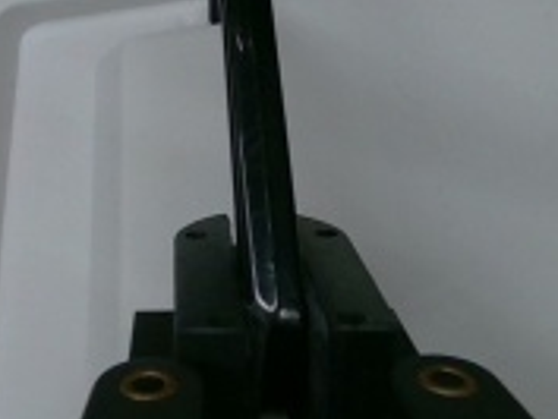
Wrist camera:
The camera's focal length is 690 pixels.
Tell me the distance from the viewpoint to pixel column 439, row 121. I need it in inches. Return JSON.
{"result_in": 6}
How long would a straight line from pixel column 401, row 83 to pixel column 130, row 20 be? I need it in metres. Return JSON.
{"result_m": 0.08}
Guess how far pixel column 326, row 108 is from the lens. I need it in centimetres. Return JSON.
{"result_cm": 17}
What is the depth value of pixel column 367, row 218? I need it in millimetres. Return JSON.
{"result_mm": 151}
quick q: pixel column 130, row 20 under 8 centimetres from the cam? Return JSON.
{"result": false}
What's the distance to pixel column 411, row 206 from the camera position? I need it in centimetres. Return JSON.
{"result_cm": 15}
